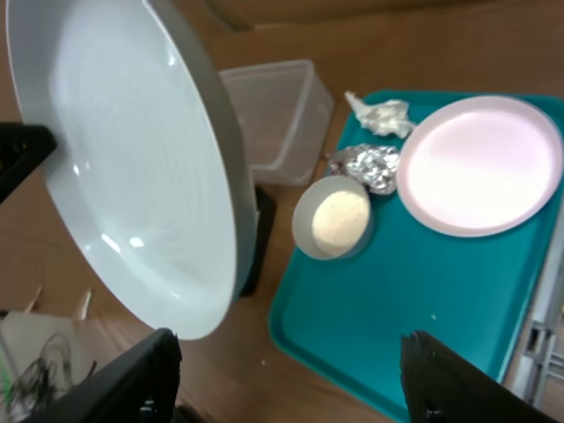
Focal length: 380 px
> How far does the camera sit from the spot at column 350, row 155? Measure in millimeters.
552 mm from the camera.
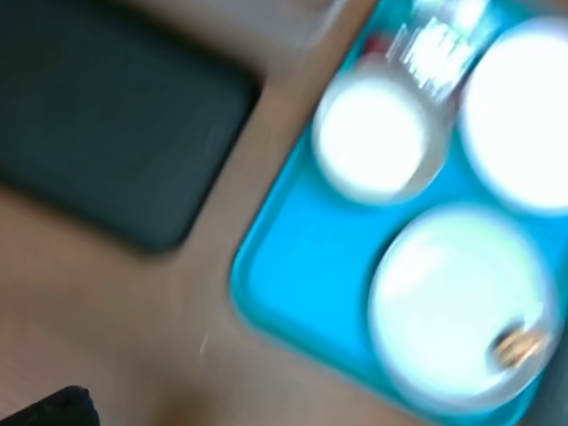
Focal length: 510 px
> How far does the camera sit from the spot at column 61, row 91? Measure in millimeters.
456 mm from the camera.
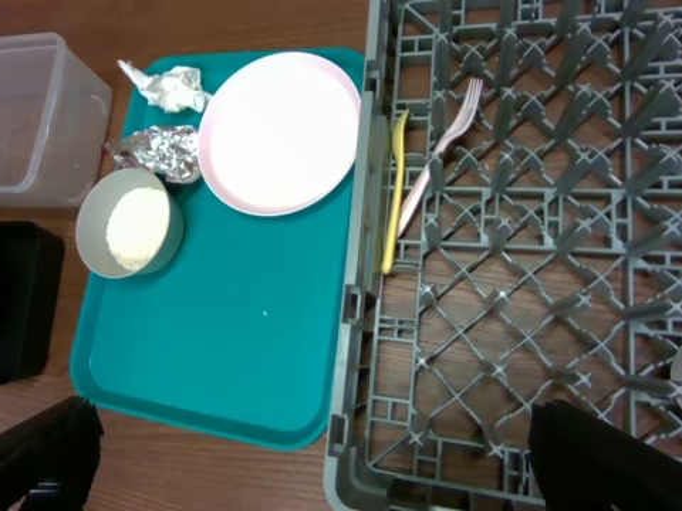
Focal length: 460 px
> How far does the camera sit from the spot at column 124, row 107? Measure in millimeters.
568 mm from the camera.
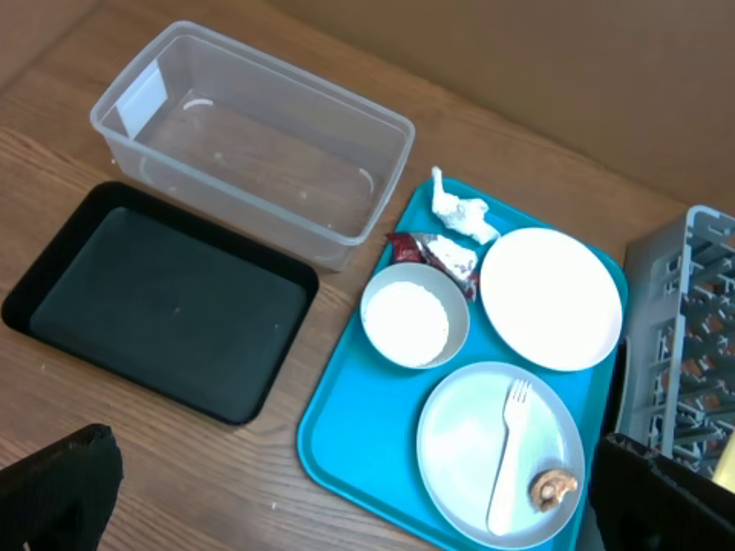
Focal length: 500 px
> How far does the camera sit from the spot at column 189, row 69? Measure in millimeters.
625 mm from the camera.
